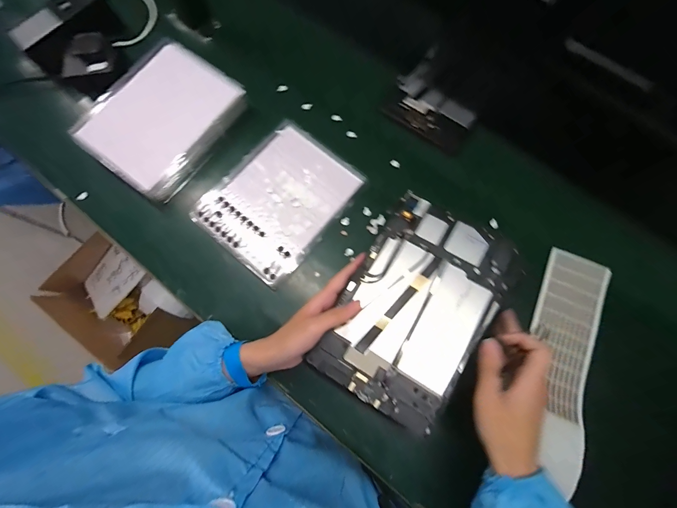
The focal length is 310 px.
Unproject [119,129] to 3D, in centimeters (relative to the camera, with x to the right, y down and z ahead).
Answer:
(-38.4, -21.9, 54.6)

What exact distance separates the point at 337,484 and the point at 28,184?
1.072m

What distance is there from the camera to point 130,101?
1.691ft

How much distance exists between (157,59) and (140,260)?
0.316m

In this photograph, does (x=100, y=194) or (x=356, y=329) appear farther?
(x=100, y=194)

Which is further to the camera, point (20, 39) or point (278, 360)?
point (20, 39)

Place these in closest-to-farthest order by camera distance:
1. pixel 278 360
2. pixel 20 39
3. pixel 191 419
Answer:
1. pixel 191 419
2. pixel 278 360
3. pixel 20 39

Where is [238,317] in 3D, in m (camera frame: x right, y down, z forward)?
(-0.139, 0.088, 0.432)

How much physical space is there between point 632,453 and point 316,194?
0.550 m

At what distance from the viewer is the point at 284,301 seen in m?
0.441

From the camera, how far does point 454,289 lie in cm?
36.0

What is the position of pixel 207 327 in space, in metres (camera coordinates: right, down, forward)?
(-0.163, 0.092, 0.387)

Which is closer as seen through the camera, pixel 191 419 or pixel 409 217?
pixel 191 419

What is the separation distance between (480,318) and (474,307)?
1.4 cm

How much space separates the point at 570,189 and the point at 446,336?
429mm

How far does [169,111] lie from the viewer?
56.7 cm

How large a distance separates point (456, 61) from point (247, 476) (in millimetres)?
646

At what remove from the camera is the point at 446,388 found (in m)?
0.332

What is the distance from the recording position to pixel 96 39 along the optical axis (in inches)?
19.50

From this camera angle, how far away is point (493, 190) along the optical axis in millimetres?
623

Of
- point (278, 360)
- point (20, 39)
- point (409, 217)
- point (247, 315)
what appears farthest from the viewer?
point (20, 39)

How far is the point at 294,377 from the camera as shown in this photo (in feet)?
1.332

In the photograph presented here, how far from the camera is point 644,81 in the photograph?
48.5cm
